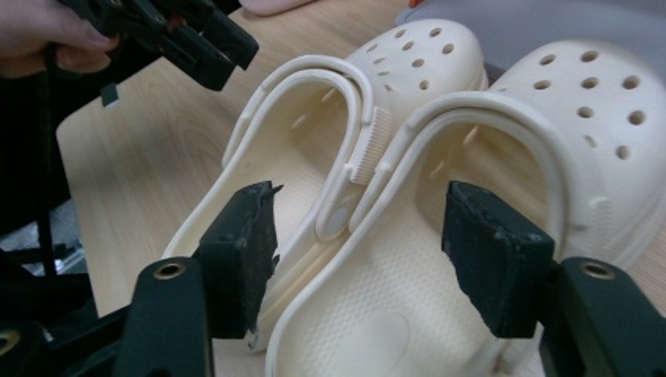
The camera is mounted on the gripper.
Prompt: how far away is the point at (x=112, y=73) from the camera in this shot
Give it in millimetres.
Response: Roughly 447 mm.

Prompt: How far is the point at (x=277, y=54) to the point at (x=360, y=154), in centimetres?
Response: Looks like 26 cm.

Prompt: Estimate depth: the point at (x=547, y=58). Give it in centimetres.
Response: Looks like 20 cm.

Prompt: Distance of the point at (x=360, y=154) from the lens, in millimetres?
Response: Close to 168 mm.

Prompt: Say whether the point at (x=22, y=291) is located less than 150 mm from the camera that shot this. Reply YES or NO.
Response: NO

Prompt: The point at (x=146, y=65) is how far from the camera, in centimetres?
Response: The depth is 46 cm.

